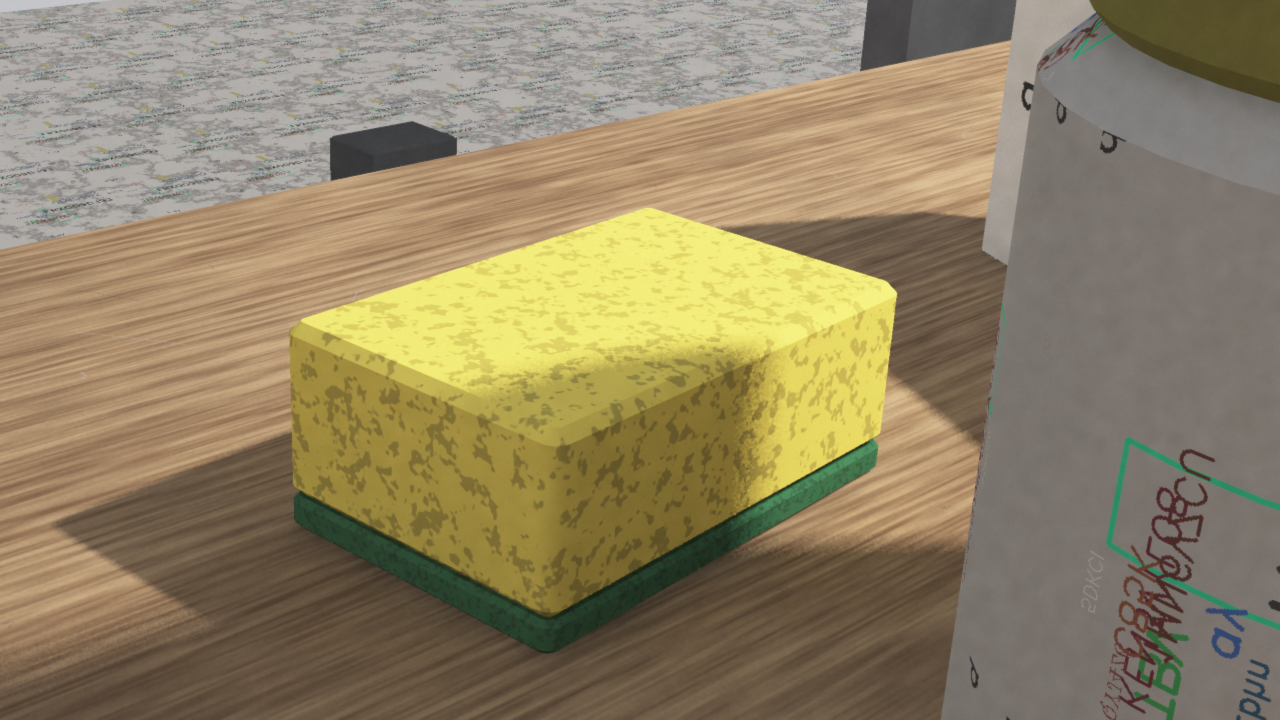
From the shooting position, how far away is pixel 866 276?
32.3 cm

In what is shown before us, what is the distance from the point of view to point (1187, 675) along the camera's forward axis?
5.57 inches

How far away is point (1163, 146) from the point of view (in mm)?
134

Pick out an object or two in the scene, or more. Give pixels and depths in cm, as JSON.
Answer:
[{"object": "sponge", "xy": [585, 416], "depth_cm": 26.0}]

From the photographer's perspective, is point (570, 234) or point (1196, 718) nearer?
point (1196, 718)

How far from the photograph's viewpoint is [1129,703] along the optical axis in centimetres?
14.7

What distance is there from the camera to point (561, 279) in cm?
31.3

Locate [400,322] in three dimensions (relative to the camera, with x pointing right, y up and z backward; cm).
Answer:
(-4.0, 0.6, -29.0)

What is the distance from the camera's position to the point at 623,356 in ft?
0.92

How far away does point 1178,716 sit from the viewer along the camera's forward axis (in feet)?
0.47

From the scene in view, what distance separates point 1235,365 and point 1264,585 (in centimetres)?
1.8

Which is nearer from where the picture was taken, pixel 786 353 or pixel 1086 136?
pixel 1086 136

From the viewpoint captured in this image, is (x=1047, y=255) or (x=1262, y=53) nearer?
(x=1262, y=53)

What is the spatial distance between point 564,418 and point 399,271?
0.564 feet

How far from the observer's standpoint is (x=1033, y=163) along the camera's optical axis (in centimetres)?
15.5

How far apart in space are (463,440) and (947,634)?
0.279 feet

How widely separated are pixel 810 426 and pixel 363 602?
0.09 metres

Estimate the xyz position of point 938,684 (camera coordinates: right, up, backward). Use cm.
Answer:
(4.6, -5.0, -26.8)
